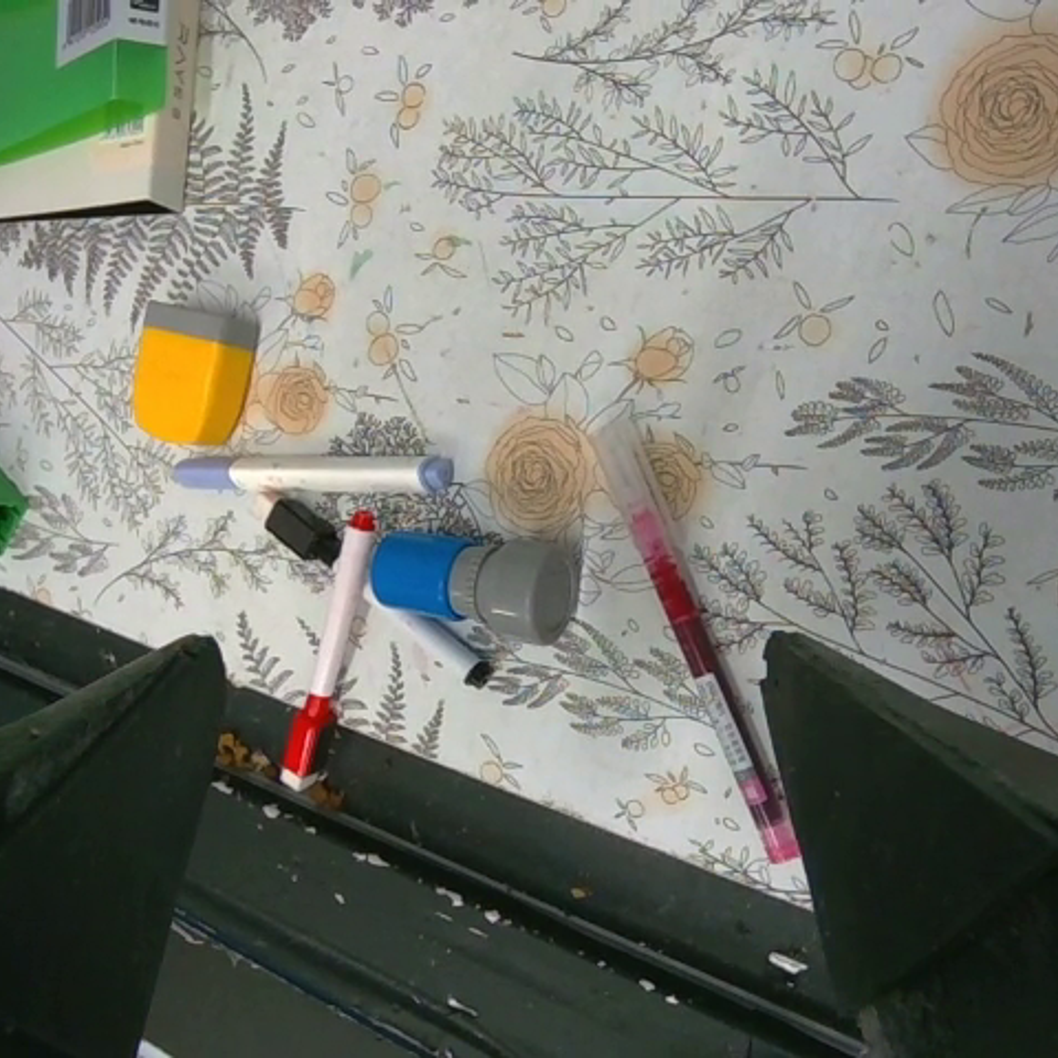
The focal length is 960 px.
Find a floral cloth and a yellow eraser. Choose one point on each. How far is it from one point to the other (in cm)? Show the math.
Floral cloth: at (970, 258), depth ≈ 26.2 cm
Yellow eraser: at (197, 347), depth ≈ 36.1 cm
Offset across the image ≈ 24.5 cm
Depth offset = 36.1 − 26.2 = 9.9 cm
Total distance = √(offset across the image² + depth offset²) = √(24.5² + 9.9²) = 26.4 cm
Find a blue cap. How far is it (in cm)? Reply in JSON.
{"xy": [197, 472], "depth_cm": 37.6}
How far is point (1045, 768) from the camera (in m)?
0.091
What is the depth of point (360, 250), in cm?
35.3
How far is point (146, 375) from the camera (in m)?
0.373
